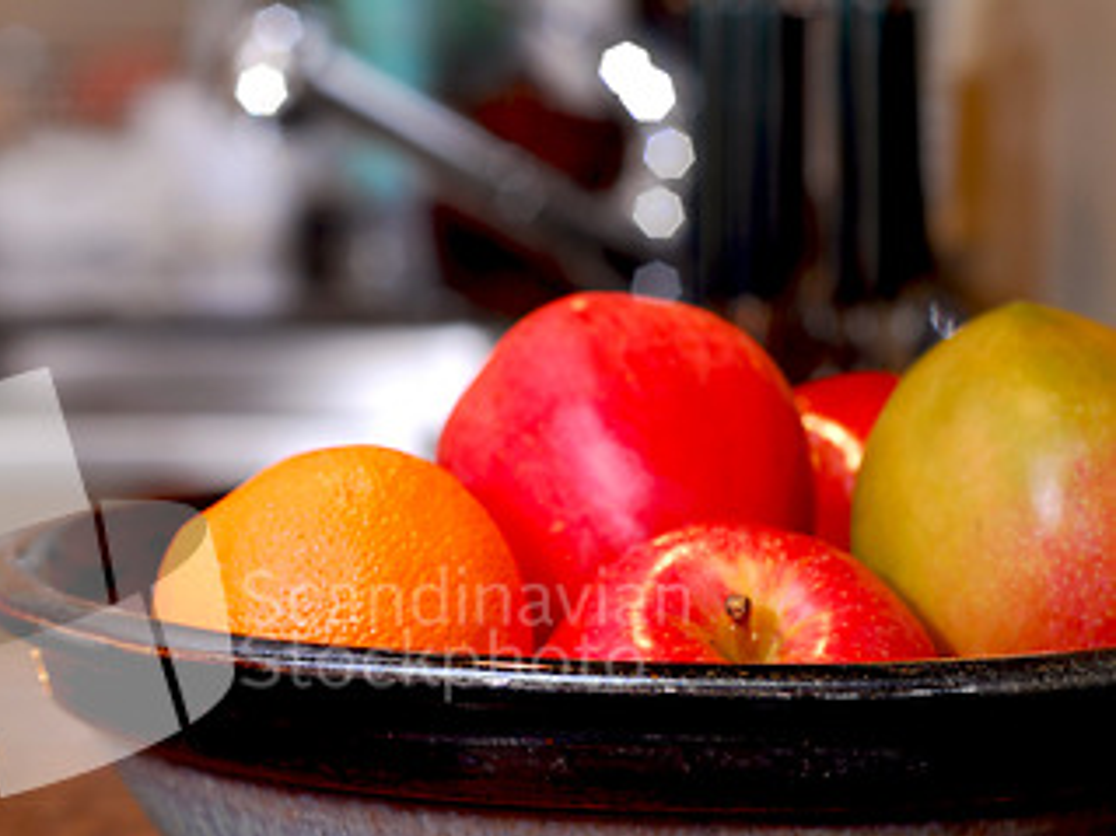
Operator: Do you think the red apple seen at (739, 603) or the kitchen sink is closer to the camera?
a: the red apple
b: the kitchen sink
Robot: a
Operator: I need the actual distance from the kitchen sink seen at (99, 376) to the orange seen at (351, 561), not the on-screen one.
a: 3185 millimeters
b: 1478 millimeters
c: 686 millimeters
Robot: b
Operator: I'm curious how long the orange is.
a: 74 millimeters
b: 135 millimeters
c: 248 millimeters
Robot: a
